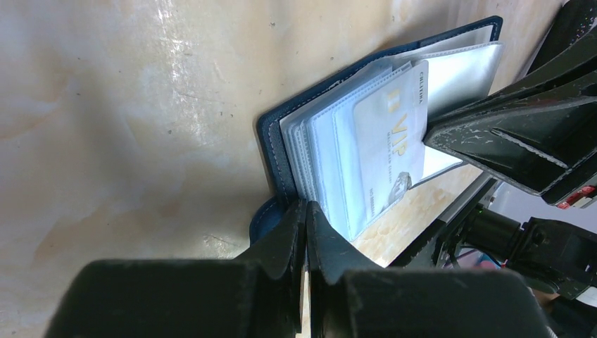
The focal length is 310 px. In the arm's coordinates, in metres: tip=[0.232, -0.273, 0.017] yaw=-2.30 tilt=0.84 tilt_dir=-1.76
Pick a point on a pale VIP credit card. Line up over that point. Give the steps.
Pale VIP credit card: at (391, 112)
Spot straight below the gripper: (292, 202)
Offset right in the image ≈ 0.051 m
Offset up in the image ≈ 0.040 m
Image right, in the arm's axes = (cos(yaw), sin(yaw)) = (cos(-2.30), sin(-2.30)) = (-0.666, -0.746)
Image up, in the arm's axes = (-sin(yaw), cos(yaw)) = (0.746, -0.666)
Move = offset right × image right + offset up × image up = 0.051 × (-0.666, -0.746) + 0.040 × (0.746, -0.666) = (-0.004, -0.065) m
New position = tip + move = (0.232, -0.273) + (-0.004, -0.065) = (0.228, -0.338) m
Length of the move = √((-0.004)² + (-0.065)²) = 0.065 m
Lined up before the move (within 0.02 m)? 0.065 ≥ 0.02, so no
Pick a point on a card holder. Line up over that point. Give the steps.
Card holder: at (477, 33)
Spot straight below the gripper: (292, 202)
Offset right in the image ≈ 0.151 m
Offset up in the image ≈ 0.074 m
Image right, in the arm's axes = (cos(yaw), sin(yaw)) = (cos(-2.30), sin(-2.30)) = (-0.666, -0.746)
Image up, in the arm's axes = (-sin(yaw), cos(yaw)) = (0.746, -0.666)
Move = offset right × image right + offset up × image up = 0.151 × (-0.666, -0.746) + 0.074 × (0.746, -0.666) = (-0.045, -0.162) m
New position = tip + move = (0.232, -0.273) + (-0.045, -0.162) = (0.187, -0.435) m
Length of the move = √((-0.045)² + (-0.162)²) = 0.168 m
Lined up before the move (within 0.02 m)? 0.168 ≥ 0.02, so no
